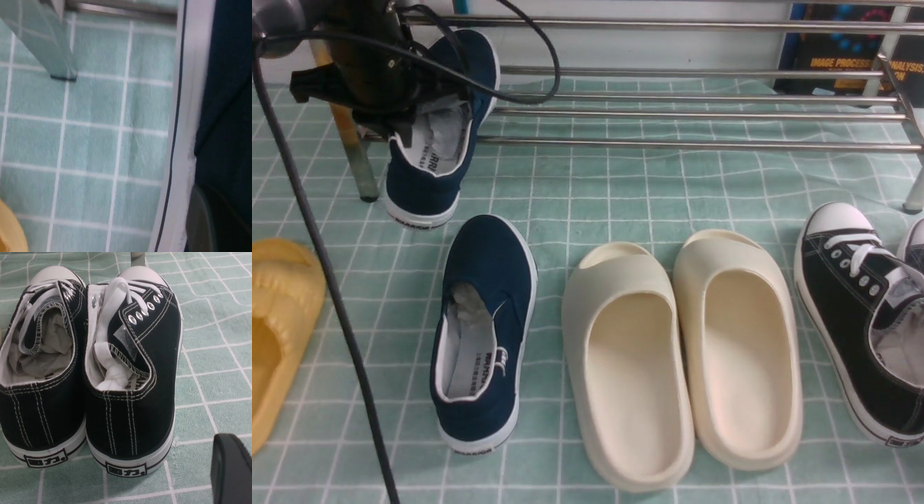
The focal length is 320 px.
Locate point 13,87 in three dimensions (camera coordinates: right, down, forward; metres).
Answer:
(-0.095, -0.033, 0.261)

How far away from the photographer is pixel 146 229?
26.5 centimetres

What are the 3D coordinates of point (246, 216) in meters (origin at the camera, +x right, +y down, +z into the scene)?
(0.035, 0.027, 0.098)

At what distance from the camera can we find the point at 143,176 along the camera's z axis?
0.27 m

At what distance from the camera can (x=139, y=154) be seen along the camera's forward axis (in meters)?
0.27

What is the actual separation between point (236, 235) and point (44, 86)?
0.690ft

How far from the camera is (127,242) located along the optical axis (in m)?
0.26

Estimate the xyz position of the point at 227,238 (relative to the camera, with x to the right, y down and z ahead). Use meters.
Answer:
(0.027, 0.030, 0.087)

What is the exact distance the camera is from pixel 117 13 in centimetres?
26.9

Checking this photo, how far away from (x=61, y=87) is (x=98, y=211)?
0.11 meters

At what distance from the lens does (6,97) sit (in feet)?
0.85

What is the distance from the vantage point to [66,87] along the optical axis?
264 millimetres

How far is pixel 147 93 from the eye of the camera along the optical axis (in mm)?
269

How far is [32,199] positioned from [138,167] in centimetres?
9.3

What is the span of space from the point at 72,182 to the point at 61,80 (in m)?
0.09

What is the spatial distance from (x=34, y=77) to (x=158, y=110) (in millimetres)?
108

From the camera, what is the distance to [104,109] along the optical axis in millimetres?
266

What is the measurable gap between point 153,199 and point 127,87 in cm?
9.6

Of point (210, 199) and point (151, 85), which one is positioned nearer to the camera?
point (210, 199)

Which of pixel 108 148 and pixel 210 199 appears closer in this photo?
pixel 210 199

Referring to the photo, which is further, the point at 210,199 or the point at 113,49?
the point at 113,49
